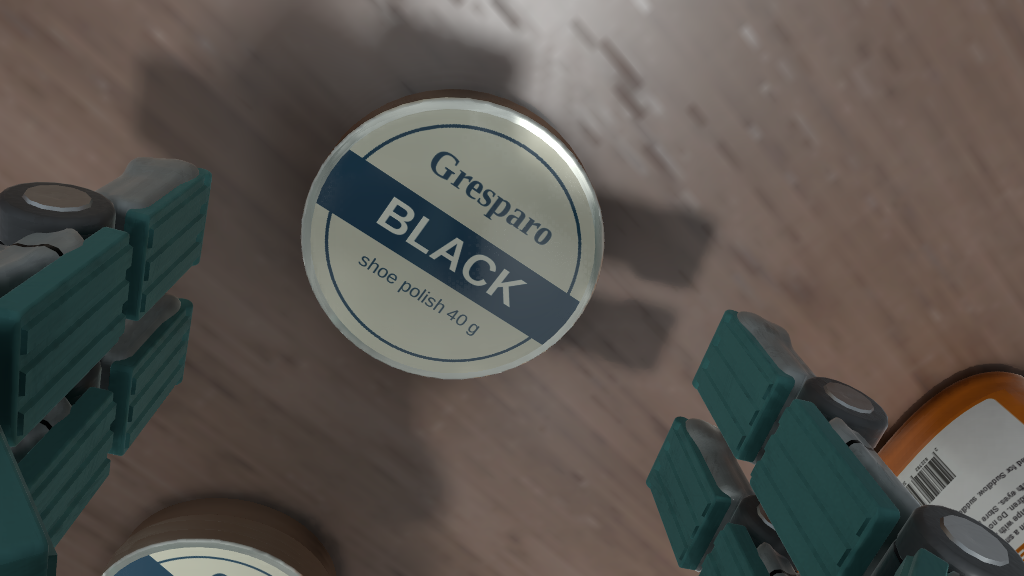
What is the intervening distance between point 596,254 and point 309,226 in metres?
0.07

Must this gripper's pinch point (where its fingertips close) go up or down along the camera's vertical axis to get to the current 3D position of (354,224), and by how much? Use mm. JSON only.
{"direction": "up", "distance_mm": 30}

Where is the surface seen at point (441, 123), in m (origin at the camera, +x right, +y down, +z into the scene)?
(-0.017, -0.039, 0.172)

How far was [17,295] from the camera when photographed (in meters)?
0.08

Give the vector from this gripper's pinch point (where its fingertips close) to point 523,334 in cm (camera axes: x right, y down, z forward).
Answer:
(1.5, -0.2, 4.9)

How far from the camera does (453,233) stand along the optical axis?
184 millimetres

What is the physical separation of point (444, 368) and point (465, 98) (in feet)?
0.24

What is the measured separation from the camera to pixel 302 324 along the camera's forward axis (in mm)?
217

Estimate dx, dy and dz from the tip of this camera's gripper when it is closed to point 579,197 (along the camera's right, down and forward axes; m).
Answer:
(0.029, -0.037, 0.033)

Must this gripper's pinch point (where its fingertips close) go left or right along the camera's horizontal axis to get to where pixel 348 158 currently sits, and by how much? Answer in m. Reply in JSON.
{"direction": "left", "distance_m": 0.027}

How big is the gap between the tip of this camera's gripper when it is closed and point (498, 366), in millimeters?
54

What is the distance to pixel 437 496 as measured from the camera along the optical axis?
9.71 inches

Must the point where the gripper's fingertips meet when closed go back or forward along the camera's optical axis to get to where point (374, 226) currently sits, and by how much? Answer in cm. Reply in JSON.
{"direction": "forward", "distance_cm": 3.4}

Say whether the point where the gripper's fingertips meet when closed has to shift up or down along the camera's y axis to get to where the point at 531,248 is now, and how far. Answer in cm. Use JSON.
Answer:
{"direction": "up", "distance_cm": 2.5}

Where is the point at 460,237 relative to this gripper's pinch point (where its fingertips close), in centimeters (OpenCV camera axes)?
(-0.1, -2.7, 3.6)

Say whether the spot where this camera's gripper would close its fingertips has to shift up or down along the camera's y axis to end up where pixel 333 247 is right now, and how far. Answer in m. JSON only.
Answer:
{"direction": "up", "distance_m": 0.025}

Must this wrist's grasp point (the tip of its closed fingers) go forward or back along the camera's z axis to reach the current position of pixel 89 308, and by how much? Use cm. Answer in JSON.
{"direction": "back", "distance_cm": 4.9}

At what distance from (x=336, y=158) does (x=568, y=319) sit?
73mm

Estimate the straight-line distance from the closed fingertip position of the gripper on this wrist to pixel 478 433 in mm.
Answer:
94

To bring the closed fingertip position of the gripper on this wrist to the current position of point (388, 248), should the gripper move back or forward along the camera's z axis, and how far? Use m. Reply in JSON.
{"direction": "forward", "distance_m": 0.036}
